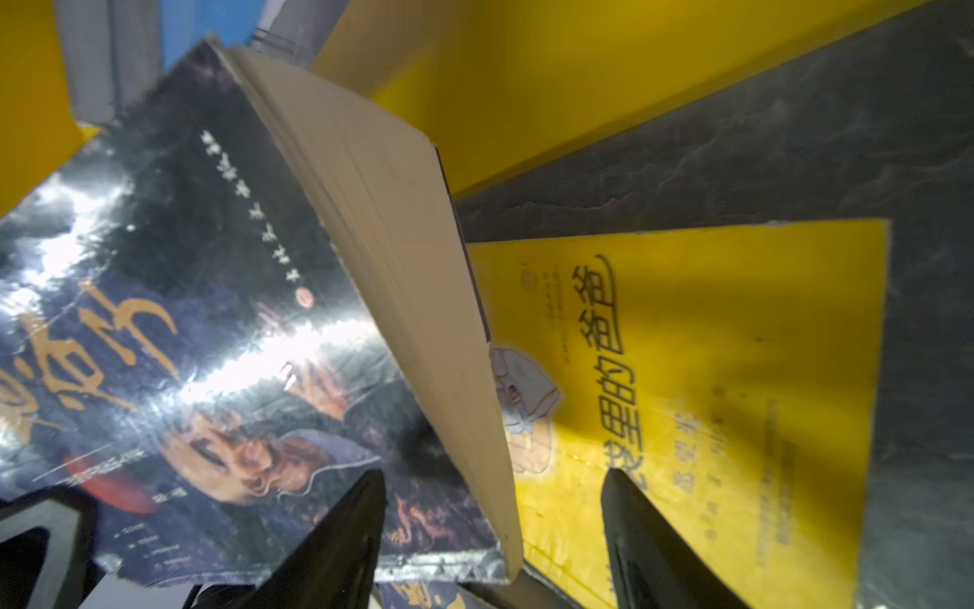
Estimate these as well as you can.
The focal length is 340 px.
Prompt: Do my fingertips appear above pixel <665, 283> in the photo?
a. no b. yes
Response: a.

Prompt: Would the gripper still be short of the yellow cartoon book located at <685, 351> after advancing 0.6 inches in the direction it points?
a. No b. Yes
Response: b.

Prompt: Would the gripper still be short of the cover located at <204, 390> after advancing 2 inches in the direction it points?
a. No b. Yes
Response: a.

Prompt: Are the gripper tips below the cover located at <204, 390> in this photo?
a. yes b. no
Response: a.

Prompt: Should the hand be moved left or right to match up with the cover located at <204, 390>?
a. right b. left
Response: b.

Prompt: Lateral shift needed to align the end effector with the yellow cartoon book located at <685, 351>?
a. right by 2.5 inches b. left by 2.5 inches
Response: a.

